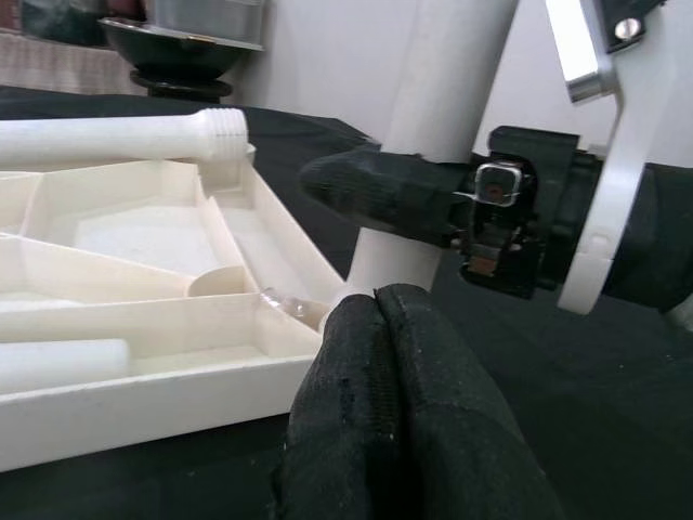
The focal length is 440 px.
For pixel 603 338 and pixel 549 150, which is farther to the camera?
pixel 603 338

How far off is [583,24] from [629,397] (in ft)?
0.764

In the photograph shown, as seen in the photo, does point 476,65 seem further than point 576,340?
No

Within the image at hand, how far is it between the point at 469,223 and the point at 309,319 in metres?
0.081

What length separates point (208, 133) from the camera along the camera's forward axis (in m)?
0.342

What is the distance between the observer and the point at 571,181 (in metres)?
0.134

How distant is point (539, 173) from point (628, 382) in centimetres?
21.2

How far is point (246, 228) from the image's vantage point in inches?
12.82

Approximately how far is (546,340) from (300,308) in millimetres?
194

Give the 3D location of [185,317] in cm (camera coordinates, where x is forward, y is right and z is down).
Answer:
(19.0, -7.3, 2.3)

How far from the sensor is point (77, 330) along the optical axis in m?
0.175

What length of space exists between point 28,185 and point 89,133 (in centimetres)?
6.2

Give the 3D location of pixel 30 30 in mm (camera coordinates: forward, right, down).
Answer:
(1002, -750, -550)

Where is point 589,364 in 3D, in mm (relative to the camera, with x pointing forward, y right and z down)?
(288, 156, 65)

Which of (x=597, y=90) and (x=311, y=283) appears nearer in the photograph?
(x=597, y=90)

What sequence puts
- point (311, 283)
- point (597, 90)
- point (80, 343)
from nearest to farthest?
1. point (597, 90)
2. point (80, 343)
3. point (311, 283)

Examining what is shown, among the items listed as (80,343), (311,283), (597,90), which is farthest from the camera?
(311,283)

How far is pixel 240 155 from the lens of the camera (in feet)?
1.189

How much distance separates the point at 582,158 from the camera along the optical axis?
0.136 metres

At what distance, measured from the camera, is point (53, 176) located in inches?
10.88

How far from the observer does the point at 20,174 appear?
264mm

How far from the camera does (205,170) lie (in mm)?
358

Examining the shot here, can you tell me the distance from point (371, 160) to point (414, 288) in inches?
2.91
